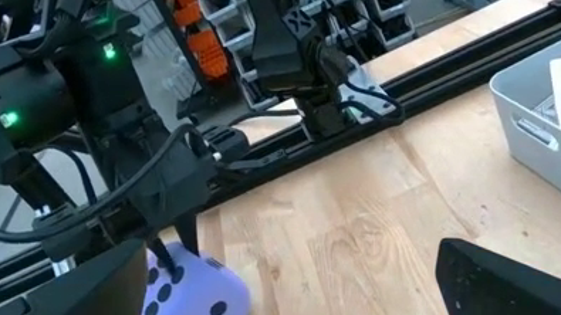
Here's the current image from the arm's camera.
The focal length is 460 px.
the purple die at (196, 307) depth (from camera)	39.4 cm.
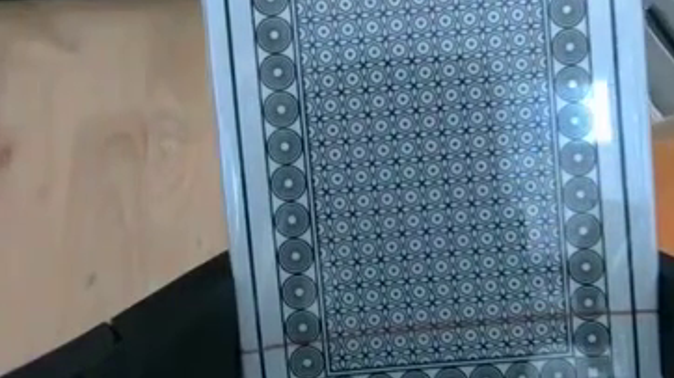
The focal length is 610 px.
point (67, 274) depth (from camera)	35.7 cm.
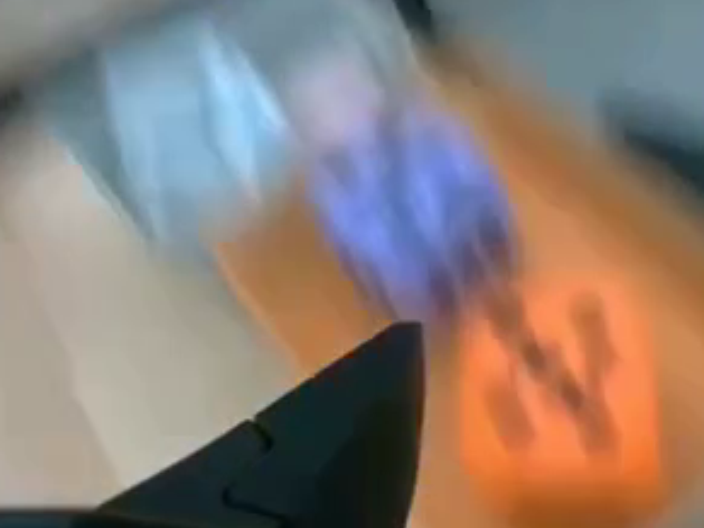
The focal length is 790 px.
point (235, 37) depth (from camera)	54.1 cm.
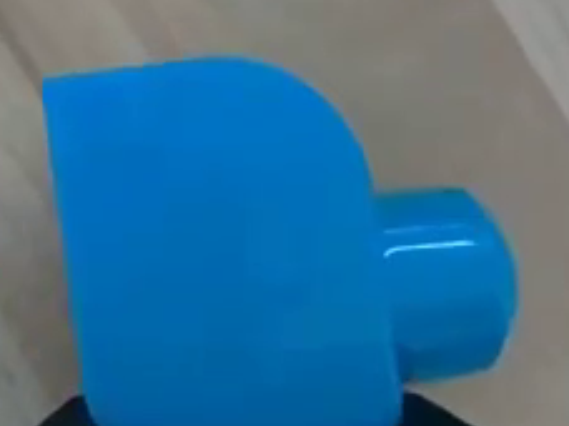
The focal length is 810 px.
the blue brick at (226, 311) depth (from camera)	9.4 cm.
